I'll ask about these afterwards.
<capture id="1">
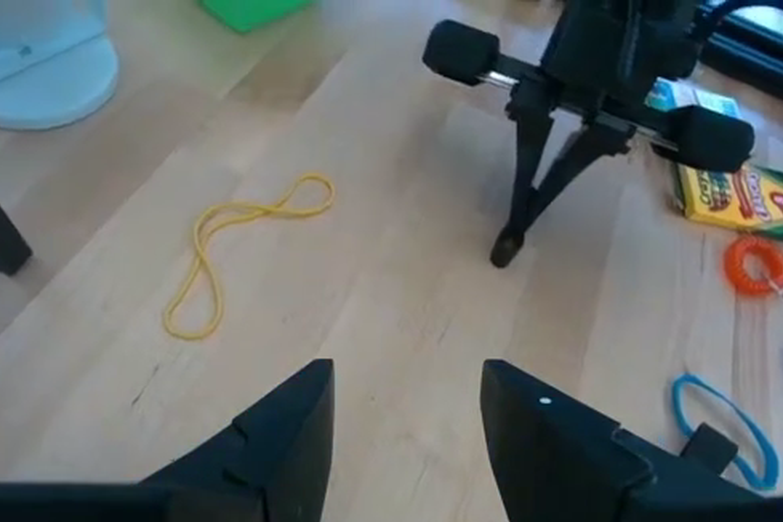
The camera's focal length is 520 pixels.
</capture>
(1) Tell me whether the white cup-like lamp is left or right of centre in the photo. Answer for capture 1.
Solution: left
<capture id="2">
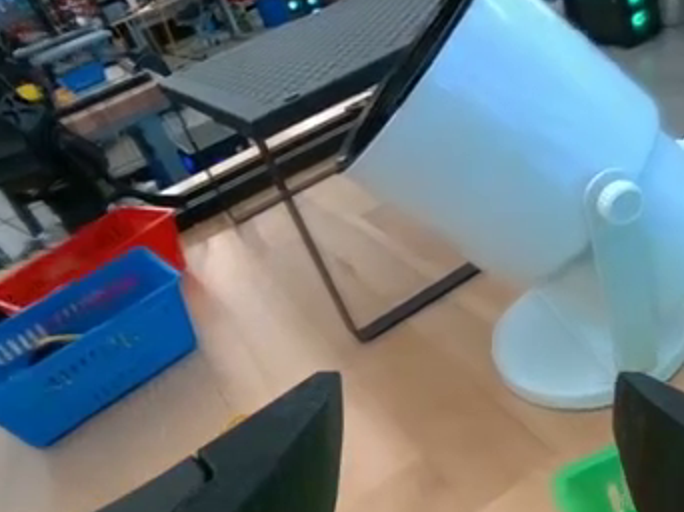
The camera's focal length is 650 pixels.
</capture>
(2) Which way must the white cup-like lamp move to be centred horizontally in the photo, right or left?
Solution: left
